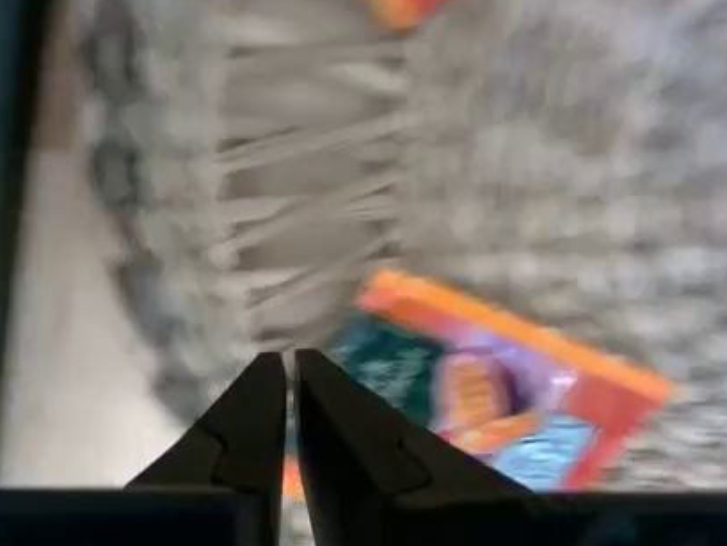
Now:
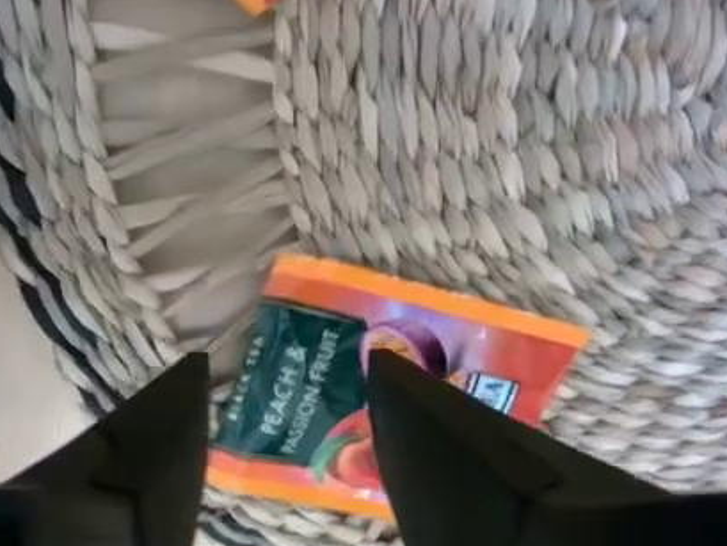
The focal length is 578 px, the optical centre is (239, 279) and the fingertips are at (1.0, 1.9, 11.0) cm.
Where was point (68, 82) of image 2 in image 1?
[196, 74]
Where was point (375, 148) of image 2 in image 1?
[494, 176]
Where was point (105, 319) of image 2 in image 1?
[191, 307]
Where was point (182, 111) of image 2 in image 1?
[304, 113]
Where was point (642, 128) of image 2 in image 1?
out of view
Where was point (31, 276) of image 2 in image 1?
[123, 255]
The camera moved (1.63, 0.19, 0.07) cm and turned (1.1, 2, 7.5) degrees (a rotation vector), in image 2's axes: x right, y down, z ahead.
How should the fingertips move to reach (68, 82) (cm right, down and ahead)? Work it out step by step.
Match in image 1: (196, 74)
Lens distortion: small
Without the rotation = (196, 74) rotated by (-1.1, -2, -7.5) degrees = (150, 94)
Parallax in x = 150 - 68 = 82 px
Pixels from centre = 150 - 239 = -89 px
Depth = (focal length * move right - pixels from centre * move ahead) / parallax = (578 * 1.63 - (-89) * 0.07) / 82 = (942.14 - (-6.23)) / 82 = 948.37 / 82 = 11.6 cm
Right of the camera = (x - centre x) * depth / focal length = (68 - 239) * 11.6 / 578 = -3.4 cm
Down from the camera = (y - centre y) * depth / focal length = (82 - 279) * 11.6 / 578 = -4.0 cm
Offset = (right, down, depth) - fingertips = (-3.4, -4.0, 11.6) - (1.0, 1.9, 11.0) = (-4.4, -5.9, 0.6) cm
Between the fingers? no
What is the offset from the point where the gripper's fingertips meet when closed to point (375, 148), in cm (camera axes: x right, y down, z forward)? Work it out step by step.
Match in image 1: (494, 176)
Lens distortion: small
Without the rotation = (494, 176) rotated by (-1.1, -2, -7.5) degrees = (455, 158)
Parallax in x = 455 - 375 = 80 px
Pixels from centre = 455 - 239 = 216 px
Depth = (focal length * move right - pixels from centre * move ahead) / parallax = (578 * 1.63 - 216 * 0.07) / 80 = (942.14 - 15.12) / 80 = 927.02 / 80 = 11.6 cm
Right of the camera = (x - centre x) * depth / focal length = (375 - 239) * 11.6 / 578 = 2.7 cm
Down from the camera = (y - centre y) * depth / focal length = (148 - 279) * 11.6 / 578 = -2.6 cm
Offset = (right, down, depth) - fingertips = (2.7, -2.6, 11.6) - (1.0, 1.9, 11.0) = (1.7, -4.5, 0.6) cm
Between the fingers? no
